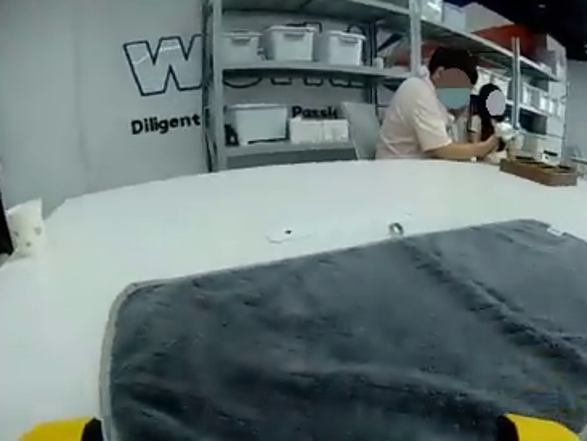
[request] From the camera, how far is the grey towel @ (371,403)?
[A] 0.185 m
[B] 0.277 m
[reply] A
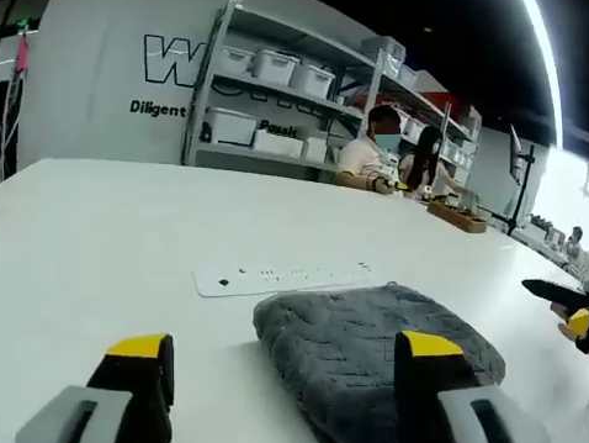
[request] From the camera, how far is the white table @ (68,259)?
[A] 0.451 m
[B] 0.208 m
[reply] B
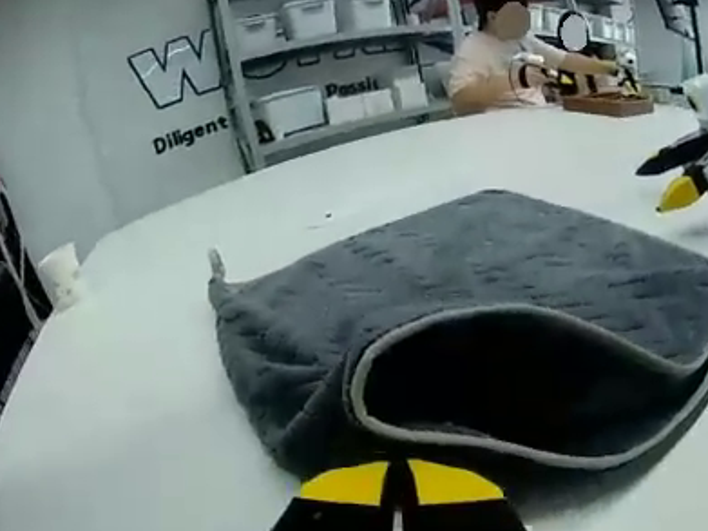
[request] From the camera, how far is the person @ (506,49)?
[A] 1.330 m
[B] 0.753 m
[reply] A
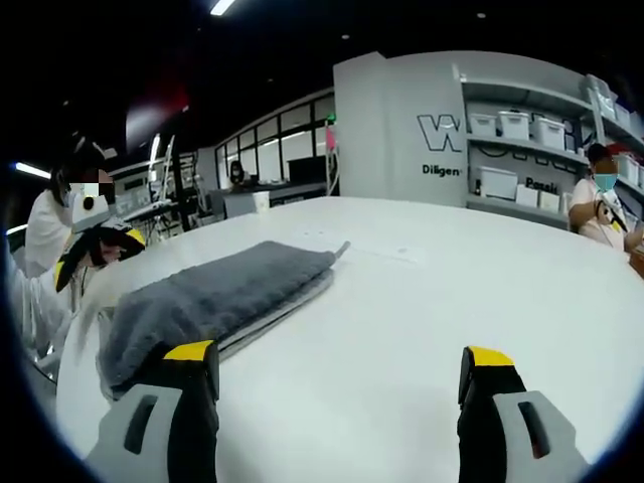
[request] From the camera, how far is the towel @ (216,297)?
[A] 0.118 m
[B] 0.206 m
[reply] B
